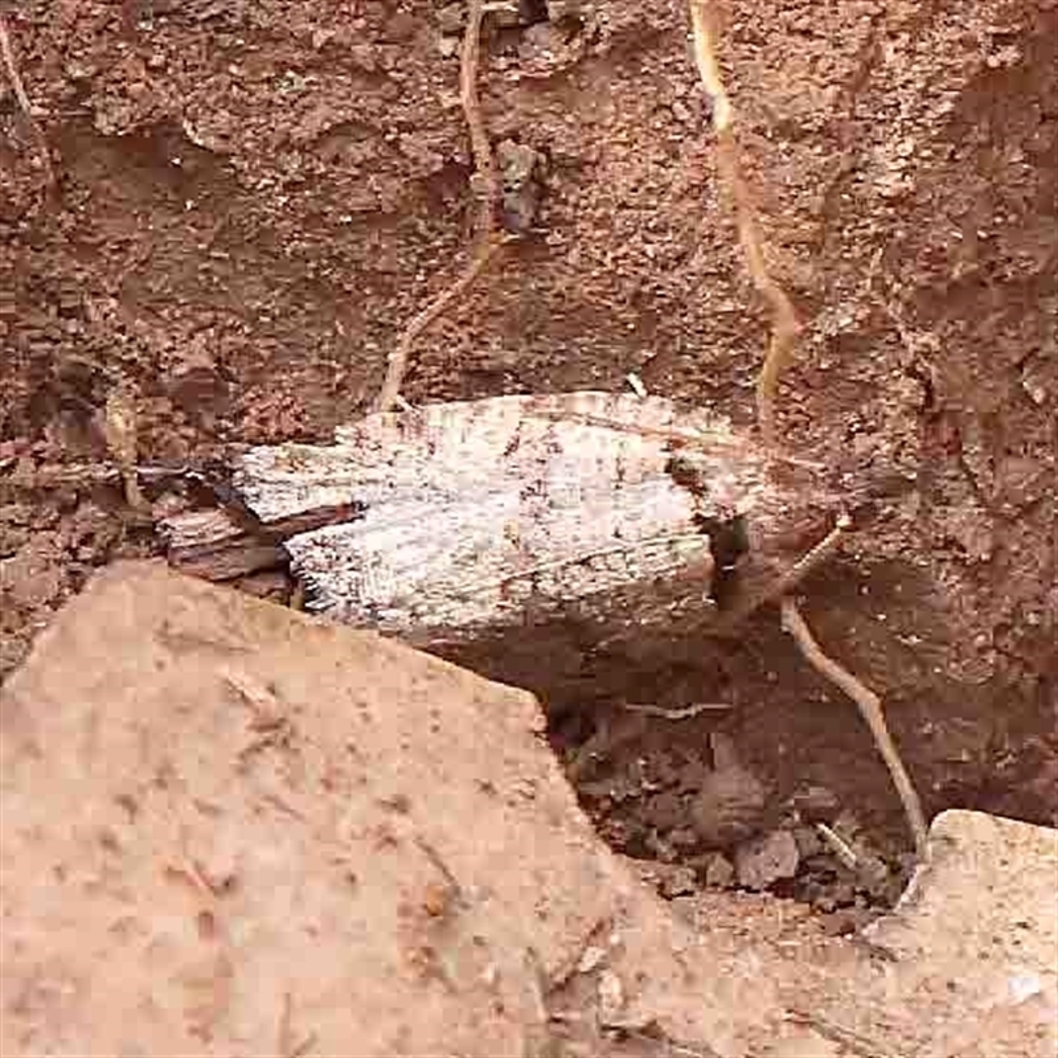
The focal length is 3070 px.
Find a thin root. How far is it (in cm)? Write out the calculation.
Pixel: (868, 714)
Edges: (786, 598), (926, 847)
Apparent size = sqrt((926 - 786)^2 + (847 - 598)^2) = 286 px
Actual size ≈ 2.0 cm
Distance from the camera = focal length * actual size / apparent size = 3070 * 2.0 / 286 = 21.5 cm
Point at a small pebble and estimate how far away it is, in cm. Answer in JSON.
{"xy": [766, 860], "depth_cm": 21.9}
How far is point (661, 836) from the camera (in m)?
0.22
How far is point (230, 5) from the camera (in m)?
0.21
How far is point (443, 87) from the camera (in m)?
0.21
